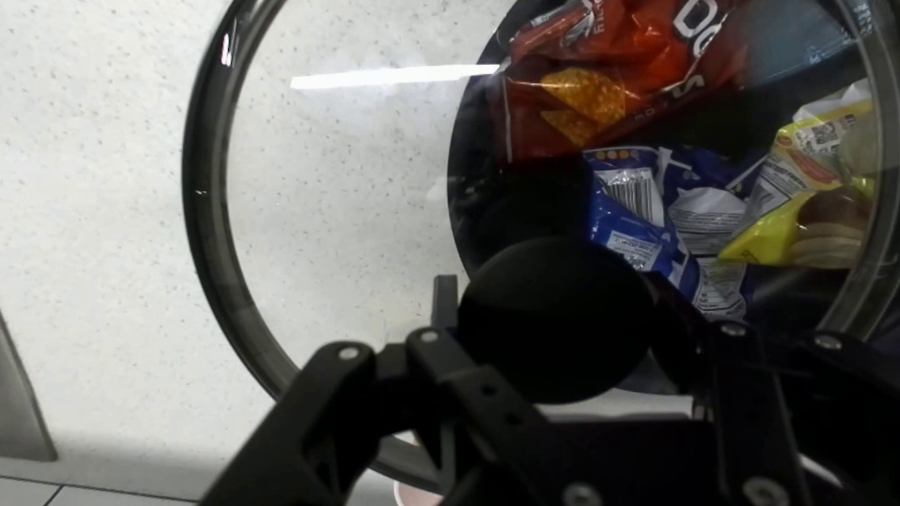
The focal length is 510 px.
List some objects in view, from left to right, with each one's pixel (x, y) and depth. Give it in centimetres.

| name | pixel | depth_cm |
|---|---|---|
| red chip bag | [583, 74] | 24.8 |
| blue snack bag | [669, 213] | 30.0 |

